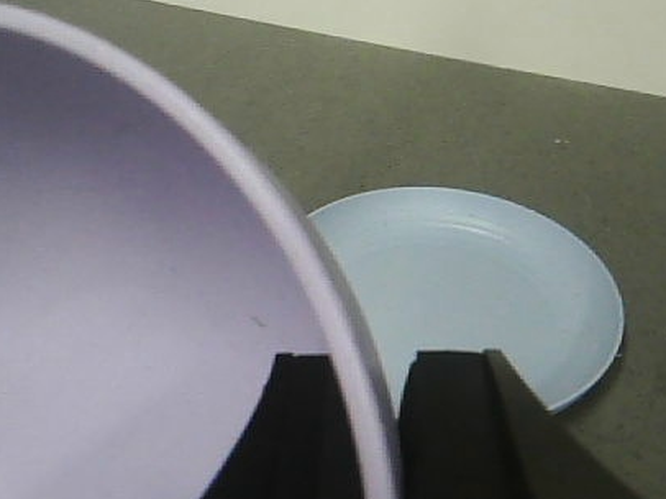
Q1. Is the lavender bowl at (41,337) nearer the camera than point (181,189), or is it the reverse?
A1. point (181,189)

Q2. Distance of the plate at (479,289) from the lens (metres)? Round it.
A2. 0.53 metres

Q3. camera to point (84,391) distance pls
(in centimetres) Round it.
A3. 16 centimetres

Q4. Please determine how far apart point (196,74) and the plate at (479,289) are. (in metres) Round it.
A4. 0.42 metres

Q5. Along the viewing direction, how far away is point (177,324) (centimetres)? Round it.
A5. 15 centimetres

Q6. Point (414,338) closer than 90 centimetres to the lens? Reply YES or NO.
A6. YES

